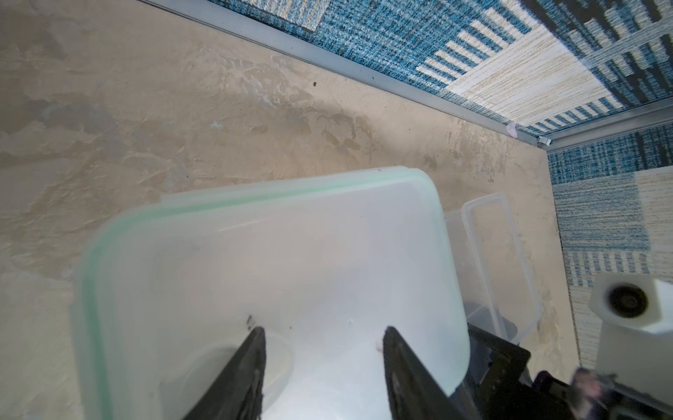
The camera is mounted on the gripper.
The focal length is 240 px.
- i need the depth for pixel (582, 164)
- It's roughly 48.4 cm from the lens.
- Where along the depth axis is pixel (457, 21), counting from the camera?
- It's about 24.6 cm away.
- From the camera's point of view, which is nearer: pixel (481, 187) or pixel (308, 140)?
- Pixel (308, 140) is the nearer one.
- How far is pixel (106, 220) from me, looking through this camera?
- I'd estimate 13.7 cm.
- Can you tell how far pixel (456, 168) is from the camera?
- 32.7 cm from the camera.
